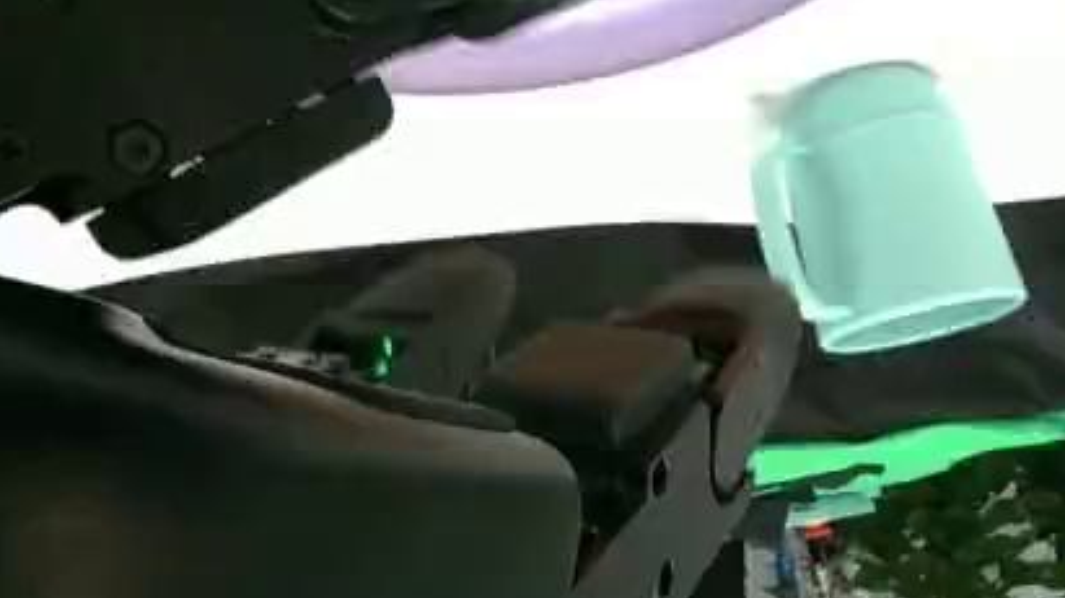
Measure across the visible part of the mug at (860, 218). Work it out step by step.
Physical span ≈ 8.5 cm
Edge pixels: (764, 257), (976, 172)
Span in the image = sqrt((976 - 764)^2 + (257 - 172)^2) = 228 px
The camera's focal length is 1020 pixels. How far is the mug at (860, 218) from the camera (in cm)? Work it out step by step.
Distance from the camera = focal length * physical span / span in the image = 1020 * 8.5 / 228 = 38.0 cm
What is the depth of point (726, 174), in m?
0.47
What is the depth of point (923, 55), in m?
0.38
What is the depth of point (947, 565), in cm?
393.0
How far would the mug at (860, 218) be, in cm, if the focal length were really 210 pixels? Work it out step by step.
Distance from the camera = focal length * physical span / span in the image = 210 * 8.5 / 228 = 7.8 cm
